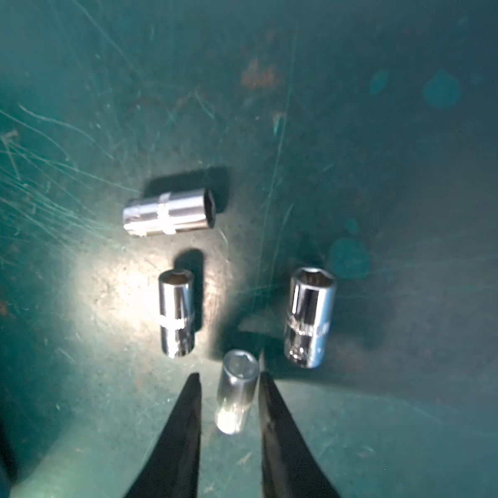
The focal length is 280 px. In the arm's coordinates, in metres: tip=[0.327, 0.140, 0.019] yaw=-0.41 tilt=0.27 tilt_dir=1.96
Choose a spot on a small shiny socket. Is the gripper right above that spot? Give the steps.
Small shiny socket: at (241, 365)
Spot straight below the gripper: (223, 400)
Offset right in the picture ~ 0.006 m
Offset up in the picture ~ 0.011 m
Picture right, in the arm's axes = (cos(yaw), sin(yaw)) = (cos(-0.41), sin(-0.41)) = (0.917, -0.399)
Picture up, in the arm's axes = (-sin(yaw), cos(yaw)) = (0.399, 0.917)
Move = offset right * picture right + offset up * picture up = 0.006 * (0.917, -0.399) + 0.011 * (0.399, 0.917) = (0.010, 0.008) m
New position = tip + move = (0.327, 0.140) + (0.010, 0.008) = (0.337, 0.148) m
Length of the move = sqrt(0.010**2 + 0.008**2) = 0.013 m
Lined up (within 0.02 m)? 0.013 < 0.02, so yes
